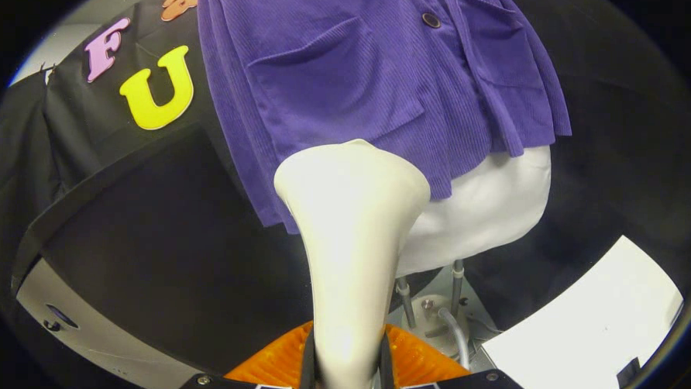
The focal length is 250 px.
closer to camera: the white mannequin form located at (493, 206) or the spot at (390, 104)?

The spot at (390, 104).

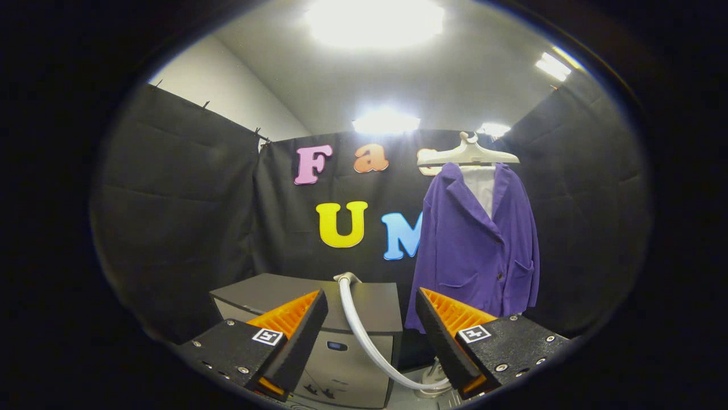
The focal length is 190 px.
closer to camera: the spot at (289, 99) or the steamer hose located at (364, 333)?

The steamer hose located at (364, 333).

